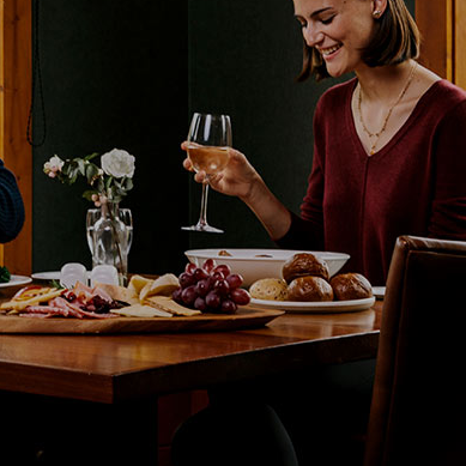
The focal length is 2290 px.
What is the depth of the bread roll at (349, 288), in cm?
331.5
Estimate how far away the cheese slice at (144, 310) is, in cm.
307.5
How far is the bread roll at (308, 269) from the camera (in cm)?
334.9
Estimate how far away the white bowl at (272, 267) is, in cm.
347.1
